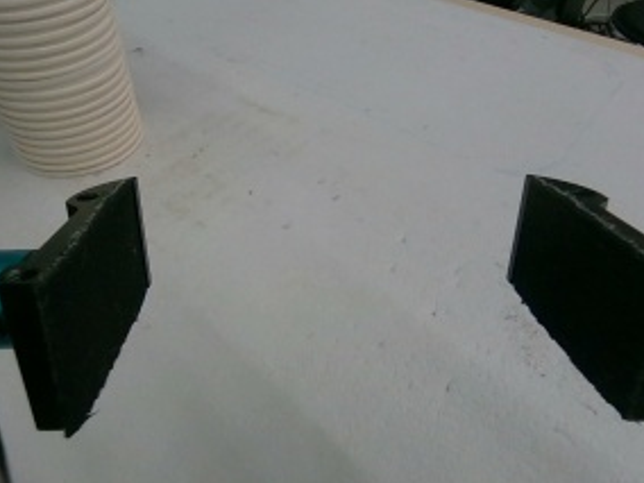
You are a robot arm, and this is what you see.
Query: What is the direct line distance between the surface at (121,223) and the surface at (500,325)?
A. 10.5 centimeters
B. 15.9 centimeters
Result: B. 15.9 centimeters
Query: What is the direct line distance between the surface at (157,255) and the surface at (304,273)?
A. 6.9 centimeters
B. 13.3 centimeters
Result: A. 6.9 centimeters
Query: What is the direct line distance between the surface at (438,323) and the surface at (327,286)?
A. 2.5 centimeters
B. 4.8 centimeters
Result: B. 4.8 centimeters
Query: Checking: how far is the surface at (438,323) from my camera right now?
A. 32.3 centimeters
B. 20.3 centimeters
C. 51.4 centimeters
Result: B. 20.3 centimeters
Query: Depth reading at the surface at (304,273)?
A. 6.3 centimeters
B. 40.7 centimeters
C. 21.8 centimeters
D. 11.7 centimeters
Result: C. 21.8 centimeters
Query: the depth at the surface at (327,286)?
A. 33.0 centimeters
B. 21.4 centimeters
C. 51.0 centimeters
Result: B. 21.4 centimeters
